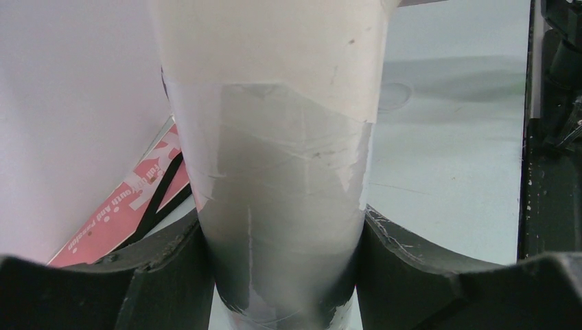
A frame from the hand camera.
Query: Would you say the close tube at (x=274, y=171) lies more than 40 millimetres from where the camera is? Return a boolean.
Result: True
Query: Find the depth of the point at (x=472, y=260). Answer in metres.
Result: Roughly 0.071 metres.
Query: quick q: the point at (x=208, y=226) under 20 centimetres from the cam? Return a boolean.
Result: True
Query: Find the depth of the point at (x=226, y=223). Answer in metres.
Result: It's 0.086 metres away.
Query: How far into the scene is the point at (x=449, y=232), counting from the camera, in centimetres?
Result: The camera is 35.0 centimetres from the point at (x=449, y=232).
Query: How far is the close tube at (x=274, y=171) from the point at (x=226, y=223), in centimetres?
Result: About 2.5 centimetres.
